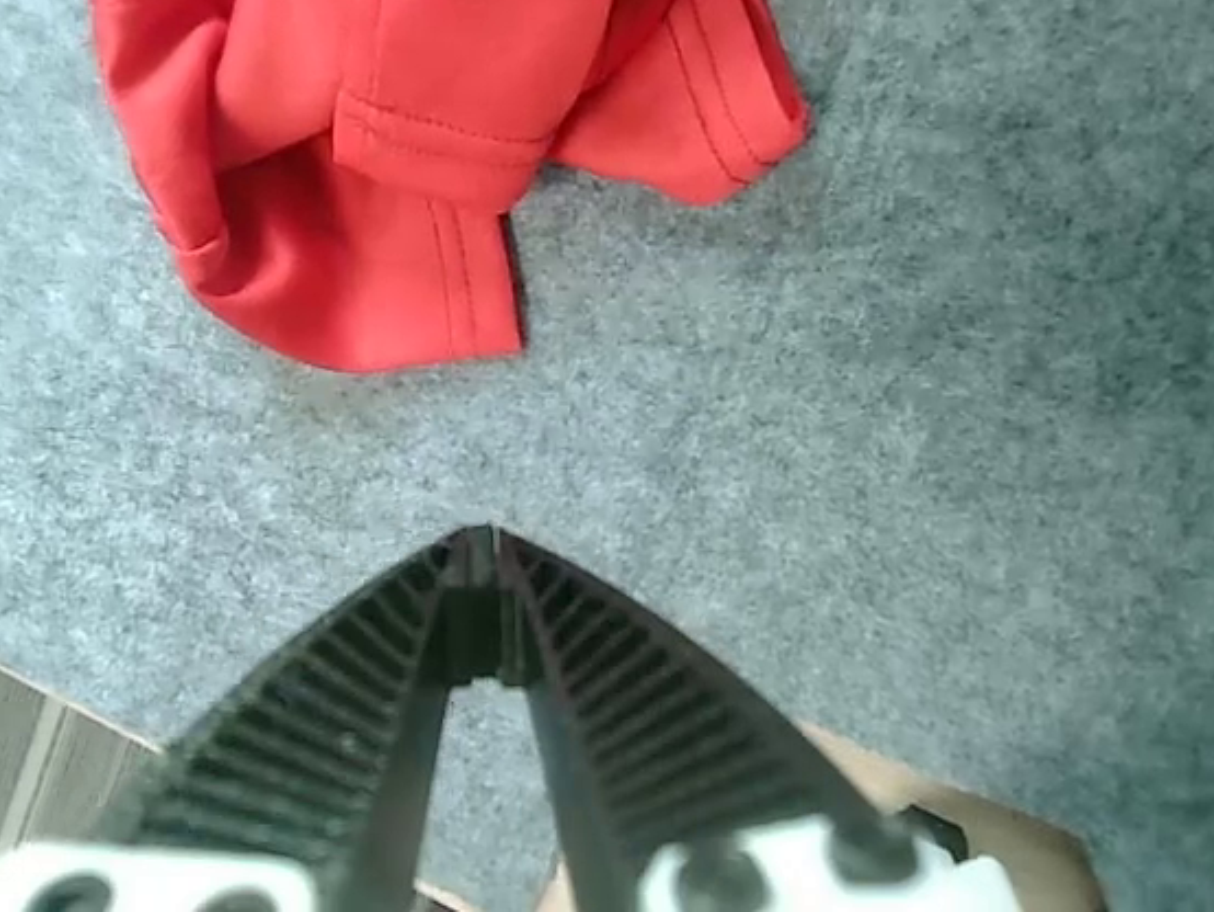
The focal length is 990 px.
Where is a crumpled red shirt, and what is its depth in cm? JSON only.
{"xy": [406, 58], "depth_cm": 20.1}
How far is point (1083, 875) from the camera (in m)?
0.23
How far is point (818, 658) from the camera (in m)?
0.25
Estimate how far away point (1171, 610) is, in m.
0.23
